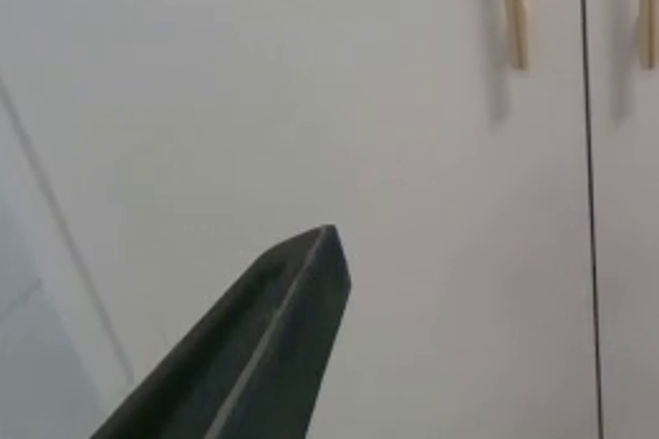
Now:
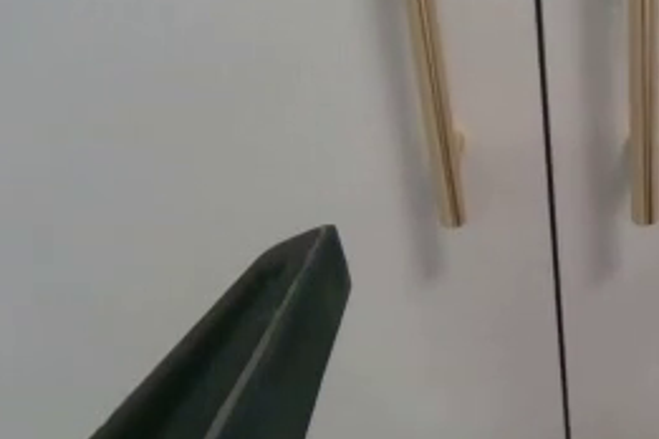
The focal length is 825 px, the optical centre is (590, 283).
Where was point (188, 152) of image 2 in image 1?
[349, 18]
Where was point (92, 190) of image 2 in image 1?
[284, 45]
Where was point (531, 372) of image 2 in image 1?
[567, 191]
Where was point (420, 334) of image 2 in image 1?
[492, 159]
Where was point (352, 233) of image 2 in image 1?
[451, 79]
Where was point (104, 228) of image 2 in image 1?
[288, 73]
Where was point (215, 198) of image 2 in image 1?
[364, 52]
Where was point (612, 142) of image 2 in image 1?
[625, 16]
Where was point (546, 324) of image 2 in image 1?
[578, 153]
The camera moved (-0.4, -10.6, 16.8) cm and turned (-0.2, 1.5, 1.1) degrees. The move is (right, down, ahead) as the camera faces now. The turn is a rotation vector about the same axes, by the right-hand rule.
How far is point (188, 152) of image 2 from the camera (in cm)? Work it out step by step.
Same point in image 1: (349, 18)
Lens distortion: small
With the camera's turn undone = (349, 18) rotated by (0.2, -1.5, -1.1) degrees = (320, 18)
Parallax in y = 18 - 152 = -134 px
Pixels from centre = 18 - 283 = -265 px
Depth = (focal length * move down - pixels from centre * move ahead) / parallax = (825 * (-10.6) - (-265) * 16.8) / (-134) = (-8745 - (-4452)) / (-134) = -4293 / (-134) = 32.0 cm
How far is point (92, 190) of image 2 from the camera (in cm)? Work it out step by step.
Same point in image 1: (284, 45)
Lens distortion: small
With the camera's turn undone = (284, 45) rotated by (0.2, -1.5, -1.1) degrees = (254, 46)
Parallax in x = 254 - 92 = 162 px
Pixels from centre = 254 - 590 = -336 px
Depth = (focal length * move right - pixels from centre * move ahead) / parallax = (825 * (-0.4) - (-336) * 16.8) / 162 = (-330 - (-5644.8)) / 162 = 5314.8 / 162 = 32.8 cm
